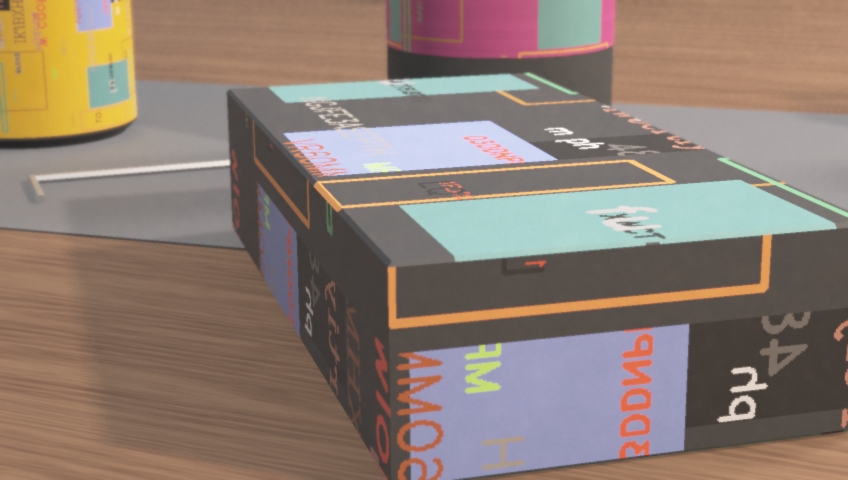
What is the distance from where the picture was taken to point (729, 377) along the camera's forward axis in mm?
261

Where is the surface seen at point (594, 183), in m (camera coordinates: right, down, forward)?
(0.034, -0.011, 0.291)

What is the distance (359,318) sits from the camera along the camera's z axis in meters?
0.262

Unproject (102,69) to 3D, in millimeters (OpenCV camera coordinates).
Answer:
(-116, -62, 529)

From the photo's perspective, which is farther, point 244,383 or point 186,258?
point 186,258

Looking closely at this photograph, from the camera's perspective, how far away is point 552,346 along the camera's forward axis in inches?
9.84

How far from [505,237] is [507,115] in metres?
0.114

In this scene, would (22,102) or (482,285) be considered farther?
(22,102)

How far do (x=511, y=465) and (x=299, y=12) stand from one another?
711 millimetres

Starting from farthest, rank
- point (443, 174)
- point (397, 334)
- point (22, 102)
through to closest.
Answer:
point (22, 102) > point (443, 174) > point (397, 334)

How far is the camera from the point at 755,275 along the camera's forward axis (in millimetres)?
257

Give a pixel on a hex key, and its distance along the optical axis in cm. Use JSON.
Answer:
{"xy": [119, 173], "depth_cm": 48.0}

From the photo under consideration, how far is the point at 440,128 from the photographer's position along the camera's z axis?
13.65 inches

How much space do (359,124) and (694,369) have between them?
124mm

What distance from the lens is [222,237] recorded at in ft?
1.337

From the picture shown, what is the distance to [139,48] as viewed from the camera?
0.780 metres

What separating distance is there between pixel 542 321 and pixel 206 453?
0.067 meters

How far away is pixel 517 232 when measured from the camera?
255 millimetres
